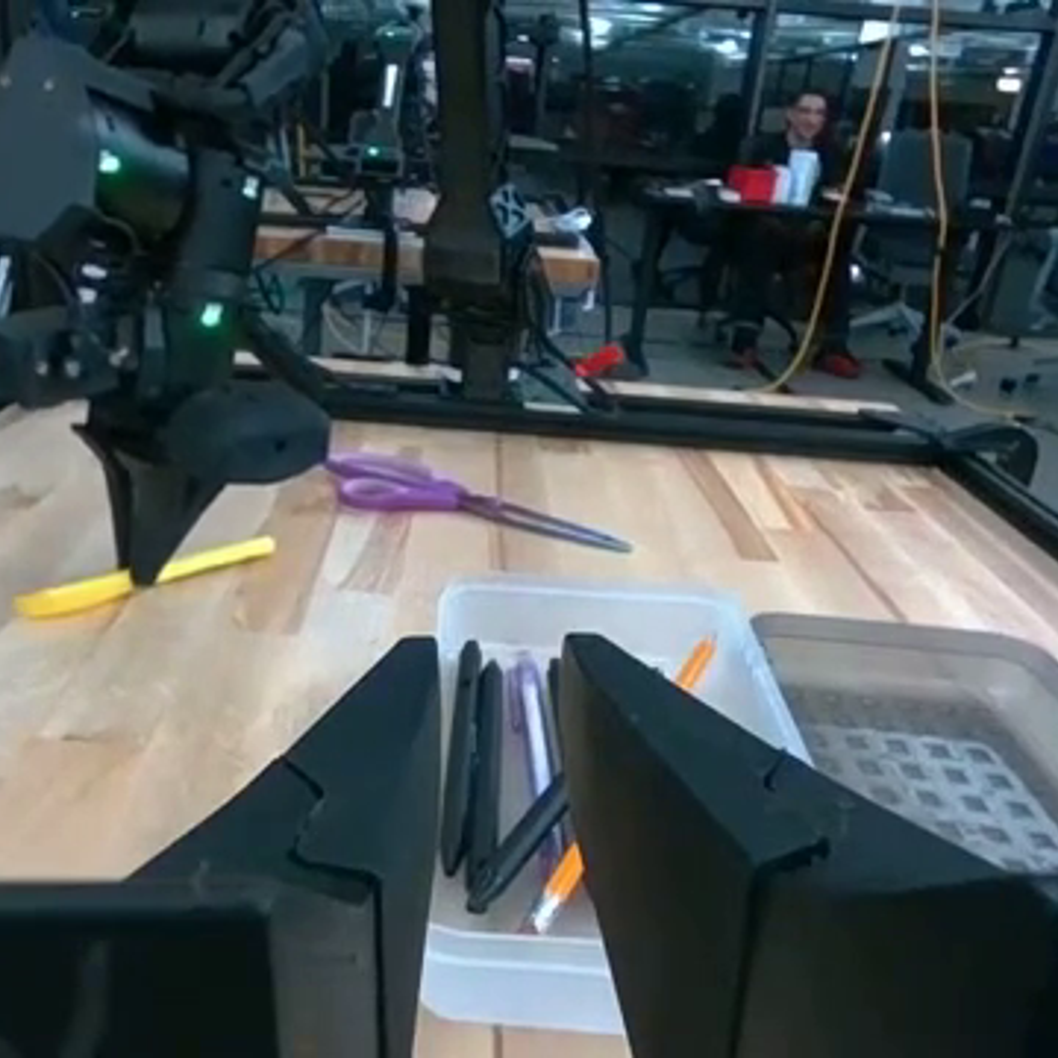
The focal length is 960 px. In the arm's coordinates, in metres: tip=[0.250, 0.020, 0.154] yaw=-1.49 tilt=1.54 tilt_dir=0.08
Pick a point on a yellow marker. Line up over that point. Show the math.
Yellow marker: at (104, 589)
Going straight down, the gripper lands: below the picture
Gap right in the picture ~ -0.171 m
Gap up in the picture ~ 0.336 m
Picture right, in the arm's axes = (cos(yaw), sin(yaw)) = (cos(-1.49), sin(-1.49)) = (0.081, -0.997)
Picture up, in the arm's axes = (-sin(yaw), cos(yaw)) = (0.997, 0.081)
Move = gap right * picture right + gap up * picture up = -0.171 * (0.081, -0.997) + 0.336 * (0.997, 0.081) = (0.321, 0.198) m
Target = tip + move = (0.250, 0.020) + (0.321, 0.198) = (0.571, 0.218) m
Length of the move = sqrt(0.321**2 + 0.198**2) = 0.377 m
Lined up before moving (within 0.02 m)? 0.377 >= 0.02, so no
